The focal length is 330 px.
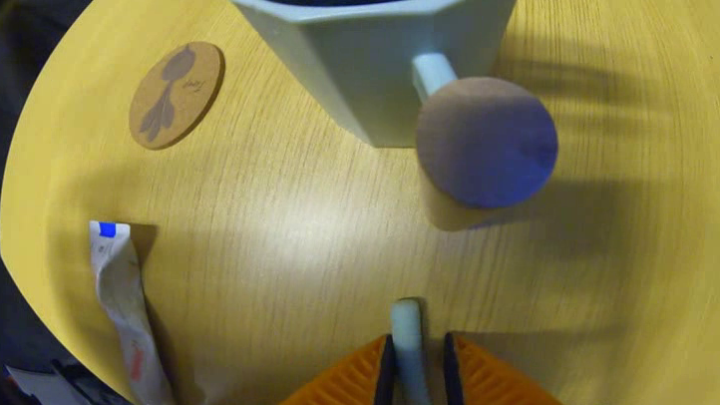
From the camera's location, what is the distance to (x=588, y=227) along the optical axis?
0.116 meters

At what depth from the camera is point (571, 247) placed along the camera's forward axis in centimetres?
11.7

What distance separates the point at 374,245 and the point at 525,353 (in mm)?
90

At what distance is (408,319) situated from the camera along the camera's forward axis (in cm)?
12.3

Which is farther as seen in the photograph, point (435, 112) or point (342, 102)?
point (342, 102)

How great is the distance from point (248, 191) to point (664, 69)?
0.843 feet

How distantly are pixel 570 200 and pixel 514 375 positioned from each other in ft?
0.293

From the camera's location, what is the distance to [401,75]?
7.2 centimetres

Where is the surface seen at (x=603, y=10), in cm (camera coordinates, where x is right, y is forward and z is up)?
(14.7, 12.3, 14.6)

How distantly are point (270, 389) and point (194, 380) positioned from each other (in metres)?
0.059

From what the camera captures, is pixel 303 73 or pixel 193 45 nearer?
pixel 303 73

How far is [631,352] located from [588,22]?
21.8cm

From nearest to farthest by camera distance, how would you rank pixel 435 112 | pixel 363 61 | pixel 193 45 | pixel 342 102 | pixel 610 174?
pixel 435 112
pixel 363 61
pixel 342 102
pixel 610 174
pixel 193 45

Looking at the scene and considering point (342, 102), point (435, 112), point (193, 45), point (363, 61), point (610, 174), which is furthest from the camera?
point (193, 45)

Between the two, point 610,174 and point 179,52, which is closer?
point 610,174

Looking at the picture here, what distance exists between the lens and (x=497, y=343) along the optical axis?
119 millimetres

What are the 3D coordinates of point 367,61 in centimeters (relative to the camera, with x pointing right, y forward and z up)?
(0.0, 6.6, 3.6)

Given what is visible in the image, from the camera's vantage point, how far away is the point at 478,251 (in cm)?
12.7

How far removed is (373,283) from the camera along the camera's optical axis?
135 millimetres

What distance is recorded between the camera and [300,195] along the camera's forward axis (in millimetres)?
147

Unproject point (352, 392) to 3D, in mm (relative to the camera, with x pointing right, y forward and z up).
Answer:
(-6, 90, -72)

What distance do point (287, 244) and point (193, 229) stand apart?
60mm

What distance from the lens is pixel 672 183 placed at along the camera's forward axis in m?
0.106
